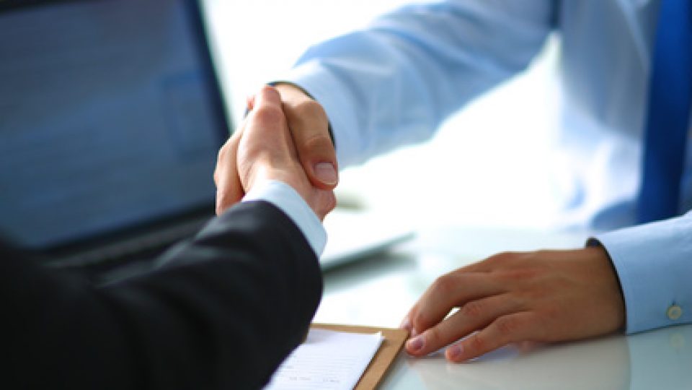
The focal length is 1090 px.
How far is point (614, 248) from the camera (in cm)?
115.4
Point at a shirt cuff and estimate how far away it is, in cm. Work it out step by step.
Position in the image: (292, 210)
Edge pixels: (260, 183), (326, 240)
Size in the image = sqrt((326 - 260)**2 + (240 - 183)**2) = 87 px
Real size ~ 7.5 cm
Depth = focal length * real size / size in the image = 1090 * 7.5 / 87 = 94.0 cm
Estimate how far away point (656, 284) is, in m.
1.126
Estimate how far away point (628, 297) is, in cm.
110.9
